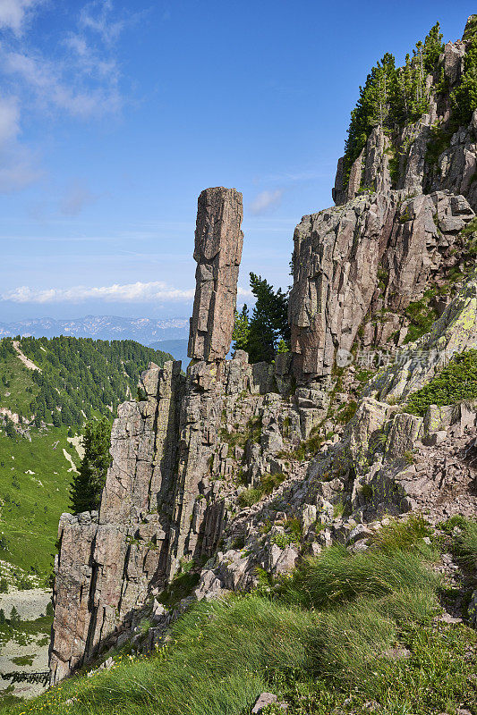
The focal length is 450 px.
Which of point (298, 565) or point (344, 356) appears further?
point (344, 356)

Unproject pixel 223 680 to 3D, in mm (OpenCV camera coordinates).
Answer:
(-312, 6644, 9156)

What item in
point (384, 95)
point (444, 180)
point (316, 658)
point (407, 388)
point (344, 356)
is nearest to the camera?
point (316, 658)

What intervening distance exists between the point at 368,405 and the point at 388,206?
1033 inches

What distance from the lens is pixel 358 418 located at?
1852 cm

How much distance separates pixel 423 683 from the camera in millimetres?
7617

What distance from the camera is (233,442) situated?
36719 mm

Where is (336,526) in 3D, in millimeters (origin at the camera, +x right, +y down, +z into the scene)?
(3338, 5750, 15117)

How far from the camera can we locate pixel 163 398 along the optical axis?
41.0 metres

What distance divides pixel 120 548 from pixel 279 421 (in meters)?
17.6

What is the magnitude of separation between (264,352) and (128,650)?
27937 mm

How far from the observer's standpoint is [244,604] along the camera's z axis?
502 inches

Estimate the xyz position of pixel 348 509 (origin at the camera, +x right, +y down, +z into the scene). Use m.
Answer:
(4.01, 5.56, 16.23)

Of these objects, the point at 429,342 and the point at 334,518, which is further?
the point at 429,342

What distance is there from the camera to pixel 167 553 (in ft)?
122

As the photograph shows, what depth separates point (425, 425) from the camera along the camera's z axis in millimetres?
15180

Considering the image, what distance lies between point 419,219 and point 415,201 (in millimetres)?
1700

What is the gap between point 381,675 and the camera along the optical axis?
7.88 metres

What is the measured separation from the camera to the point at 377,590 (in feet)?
33.3

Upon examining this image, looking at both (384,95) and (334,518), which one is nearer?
(334,518)

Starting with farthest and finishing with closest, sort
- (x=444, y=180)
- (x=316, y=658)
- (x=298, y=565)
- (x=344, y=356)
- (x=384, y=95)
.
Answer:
(x=384, y=95)
(x=444, y=180)
(x=344, y=356)
(x=298, y=565)
(x=316, y=658)

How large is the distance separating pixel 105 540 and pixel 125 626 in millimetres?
6810

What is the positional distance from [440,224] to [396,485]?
30521 mm
